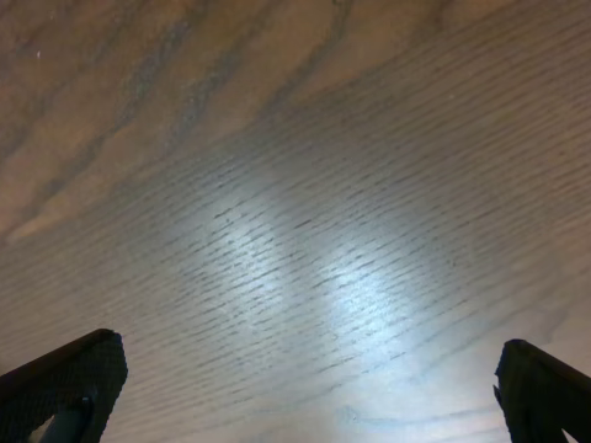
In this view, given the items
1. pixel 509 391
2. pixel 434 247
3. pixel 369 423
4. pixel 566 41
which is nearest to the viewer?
pixel 509 391

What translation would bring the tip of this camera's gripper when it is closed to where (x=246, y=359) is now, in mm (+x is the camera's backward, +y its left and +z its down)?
(-137, 31, 45)

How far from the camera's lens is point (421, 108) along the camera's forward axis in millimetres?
162

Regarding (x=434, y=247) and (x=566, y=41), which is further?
(x=434, y=247)

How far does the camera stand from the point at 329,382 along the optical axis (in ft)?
0.777

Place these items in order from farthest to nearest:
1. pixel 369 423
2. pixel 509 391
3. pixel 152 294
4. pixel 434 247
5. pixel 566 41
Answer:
1. pixel 369 423
2. pixel 152 294
3. pixel 434 247
4. pixel 566 41
5. pixel 509 391

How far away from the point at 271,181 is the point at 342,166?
0.106 feet

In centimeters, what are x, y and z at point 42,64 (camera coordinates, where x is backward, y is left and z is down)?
(-16.1, 10.1, -6.3)

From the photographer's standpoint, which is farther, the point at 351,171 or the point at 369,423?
the point at 369,423

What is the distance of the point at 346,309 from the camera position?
21.1 cm

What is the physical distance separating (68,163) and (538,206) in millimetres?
214

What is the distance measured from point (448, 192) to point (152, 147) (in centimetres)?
13.3

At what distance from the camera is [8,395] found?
0.215 feet

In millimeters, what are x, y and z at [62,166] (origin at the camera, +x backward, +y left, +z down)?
(-181, 104, -25)

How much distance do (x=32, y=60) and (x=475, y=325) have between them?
9.49 inches

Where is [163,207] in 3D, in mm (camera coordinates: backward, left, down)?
(-188, 61, -7)

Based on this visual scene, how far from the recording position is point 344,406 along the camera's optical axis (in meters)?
0.247

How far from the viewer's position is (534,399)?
0.262ft

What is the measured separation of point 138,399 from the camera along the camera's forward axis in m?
0.251

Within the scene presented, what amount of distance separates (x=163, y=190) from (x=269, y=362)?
0.116 metres

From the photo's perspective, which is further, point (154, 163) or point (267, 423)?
point (267, 423)

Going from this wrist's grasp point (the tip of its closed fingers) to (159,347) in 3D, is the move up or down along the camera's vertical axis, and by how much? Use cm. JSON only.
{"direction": "down", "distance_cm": 3.7}

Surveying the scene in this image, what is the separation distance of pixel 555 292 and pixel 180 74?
0.208 meters

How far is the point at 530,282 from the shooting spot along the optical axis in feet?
0.651

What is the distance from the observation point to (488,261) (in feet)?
0.635

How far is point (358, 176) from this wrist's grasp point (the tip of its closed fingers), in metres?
0.101

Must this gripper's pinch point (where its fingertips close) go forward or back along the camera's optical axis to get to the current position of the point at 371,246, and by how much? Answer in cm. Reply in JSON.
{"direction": "forward", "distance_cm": 9.8}
